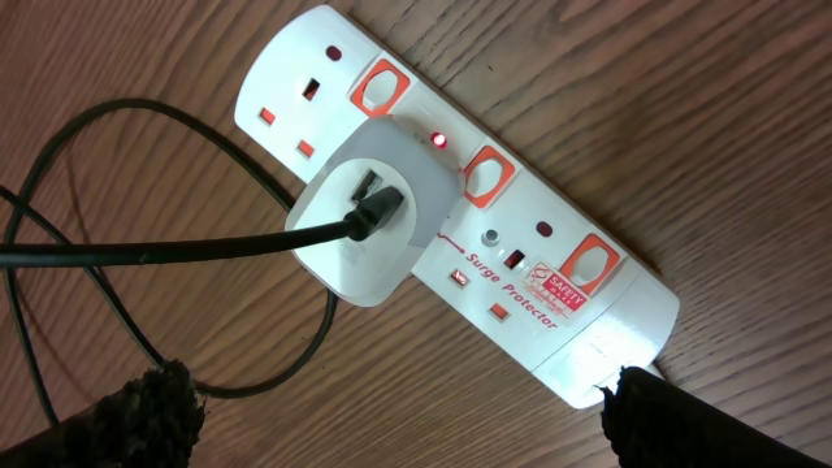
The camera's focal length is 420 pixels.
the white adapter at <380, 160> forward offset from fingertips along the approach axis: 2.6 inches
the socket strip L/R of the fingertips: right
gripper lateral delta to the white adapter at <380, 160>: left 0.4 inches
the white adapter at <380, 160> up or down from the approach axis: up
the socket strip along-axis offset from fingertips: 3.1 inches
